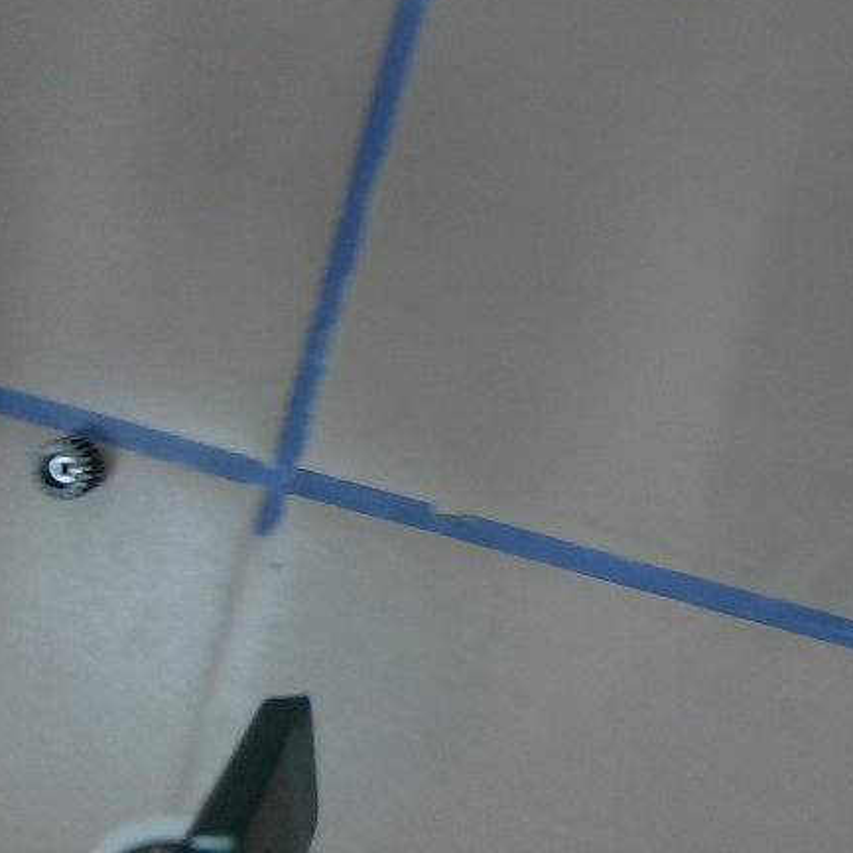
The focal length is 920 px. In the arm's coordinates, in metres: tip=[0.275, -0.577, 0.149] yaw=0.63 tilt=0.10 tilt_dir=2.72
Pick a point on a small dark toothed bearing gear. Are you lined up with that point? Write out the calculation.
Small dark toothed bearing gear: at (69, 463)
Spot straight below the gripper: (577, 536)
Gap right in the picture ≈ -0.178 m
Gap up in the picture ≈ 0.029 m
Picture right, in the arm's axes = (cos(yaw), sin(yaw)) = (cos(0.63), sin(0.63)) = (0.808, 0.589)
Picture up, in the arm's axes = (-sin(yaw), cos(yaw)) = (-0.589, 0.808)
Move = gap right · picture right + gap up · picture up = -0.178 · (0.808, 0.589) + 0.029 · (-0.589, 0.808) = (-0.161, -0.081) m
Target = tip + move = (0.275, -0.577) + (-0.161, -0.081) = (0.114, -0.658) m
Length of the move = √((-0.161)² + (-0.081)²) = 0.180 m
Lined up (within 0.02 m)? 0.180 ≥ 0.02, so no
